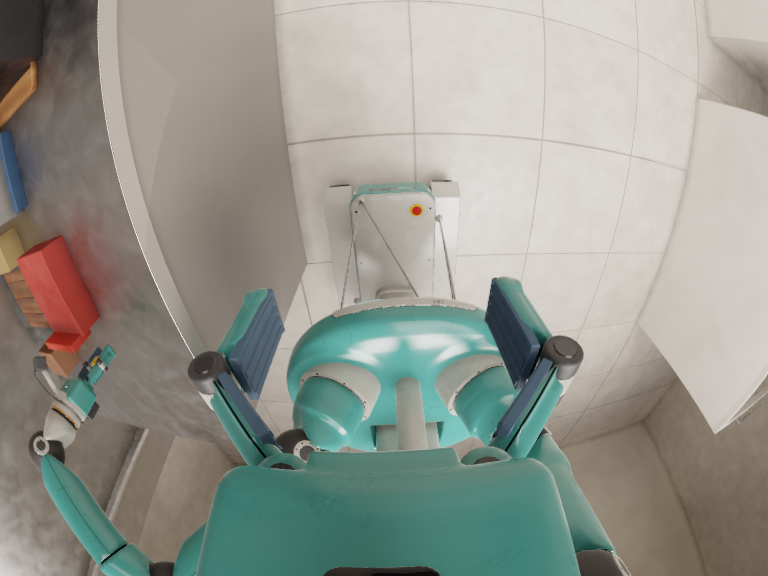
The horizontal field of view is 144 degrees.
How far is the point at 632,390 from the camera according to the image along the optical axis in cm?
218.1

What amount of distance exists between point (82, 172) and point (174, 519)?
8.955ft

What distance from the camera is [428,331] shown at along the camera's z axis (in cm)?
52.4

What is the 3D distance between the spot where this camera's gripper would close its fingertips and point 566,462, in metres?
0.402

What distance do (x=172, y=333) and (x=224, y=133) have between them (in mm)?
476

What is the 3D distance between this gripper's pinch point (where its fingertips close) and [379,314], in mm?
399

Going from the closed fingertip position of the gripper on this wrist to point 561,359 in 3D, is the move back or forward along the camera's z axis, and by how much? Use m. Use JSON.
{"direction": "back", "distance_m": 0.052}

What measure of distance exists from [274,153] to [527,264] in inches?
48.68

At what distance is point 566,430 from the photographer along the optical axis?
2.455m

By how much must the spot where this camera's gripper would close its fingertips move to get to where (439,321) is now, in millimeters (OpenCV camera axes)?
(97, 51, 386)

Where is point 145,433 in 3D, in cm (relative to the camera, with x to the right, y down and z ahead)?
(-99.5, 60.7, 89.6)

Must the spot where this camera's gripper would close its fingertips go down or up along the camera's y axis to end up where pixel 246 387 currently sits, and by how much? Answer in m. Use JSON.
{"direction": "down", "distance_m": 0.030}

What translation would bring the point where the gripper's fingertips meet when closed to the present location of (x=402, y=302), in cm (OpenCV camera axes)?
(3.4, 1.9, 41.6)

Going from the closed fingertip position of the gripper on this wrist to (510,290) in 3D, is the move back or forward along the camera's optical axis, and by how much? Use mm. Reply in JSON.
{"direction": "back", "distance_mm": 19}

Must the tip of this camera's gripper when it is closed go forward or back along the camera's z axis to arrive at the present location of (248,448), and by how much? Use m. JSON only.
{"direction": "back", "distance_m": 0.064}

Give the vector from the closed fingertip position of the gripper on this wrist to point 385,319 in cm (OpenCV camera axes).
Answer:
(0.3, 4.7, 38.9)

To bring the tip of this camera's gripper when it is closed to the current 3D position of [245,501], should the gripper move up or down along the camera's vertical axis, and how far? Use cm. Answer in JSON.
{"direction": "down", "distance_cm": 3.3}

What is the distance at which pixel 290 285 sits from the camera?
1119 millimetres

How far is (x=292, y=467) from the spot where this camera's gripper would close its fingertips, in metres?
0.085

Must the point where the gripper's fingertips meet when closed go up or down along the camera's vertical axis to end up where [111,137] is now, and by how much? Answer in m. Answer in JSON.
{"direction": "up", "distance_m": 0.205}
